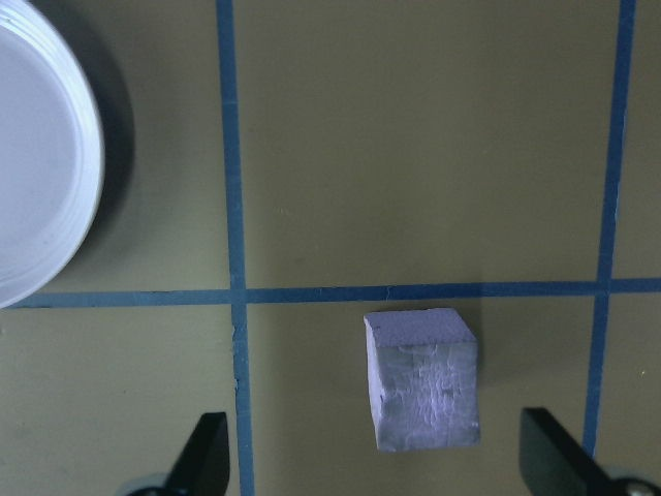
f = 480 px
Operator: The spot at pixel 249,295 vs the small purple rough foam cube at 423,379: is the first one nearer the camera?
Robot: No
